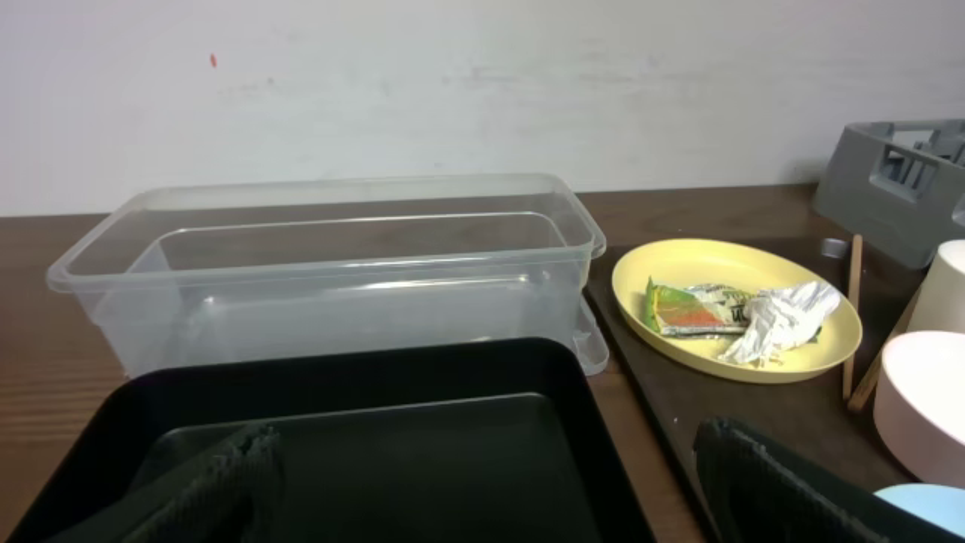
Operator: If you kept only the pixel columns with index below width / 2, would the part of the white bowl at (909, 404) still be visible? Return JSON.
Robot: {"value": "no"}
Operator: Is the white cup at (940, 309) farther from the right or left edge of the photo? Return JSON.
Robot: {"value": "left"}
